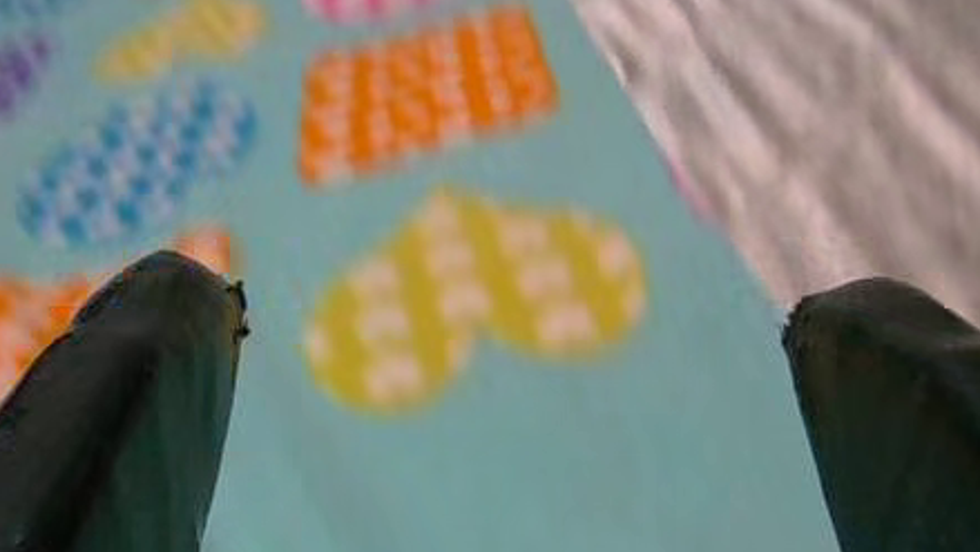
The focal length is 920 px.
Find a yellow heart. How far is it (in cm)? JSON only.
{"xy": [478, 296], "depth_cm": 35.0}
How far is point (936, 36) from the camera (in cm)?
42.5
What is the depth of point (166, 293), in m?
0.087
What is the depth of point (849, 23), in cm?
45.3
